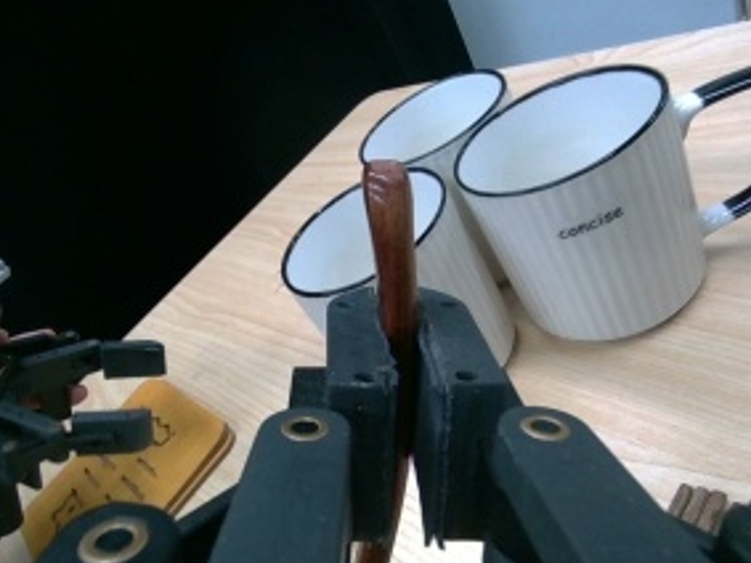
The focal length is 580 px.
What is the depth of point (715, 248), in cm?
27.1
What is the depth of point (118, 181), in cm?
128.7
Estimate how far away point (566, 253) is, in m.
0.230
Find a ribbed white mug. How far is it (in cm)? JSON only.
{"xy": [582, 187], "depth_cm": 20.9}
